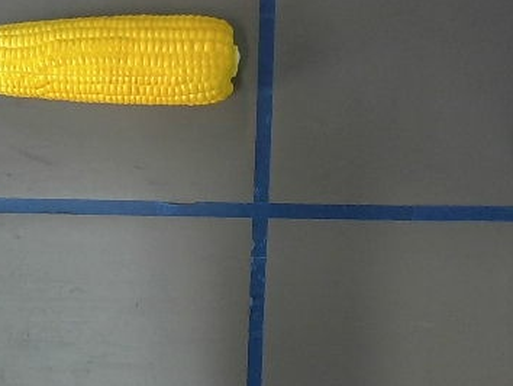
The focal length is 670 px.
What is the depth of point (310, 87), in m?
0.419
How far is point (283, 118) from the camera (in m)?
0.421
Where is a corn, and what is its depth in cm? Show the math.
Location: (90, 61)
Edges: (84, 18), (84, 102)
Span in the image = 102 - 18 = 84 px
Real span ~ 4.7 cm
Distance from the camera = focal length * real span / span in the image = 670 * 4.7 / 84 = 37.5 cm
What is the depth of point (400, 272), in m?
0.431
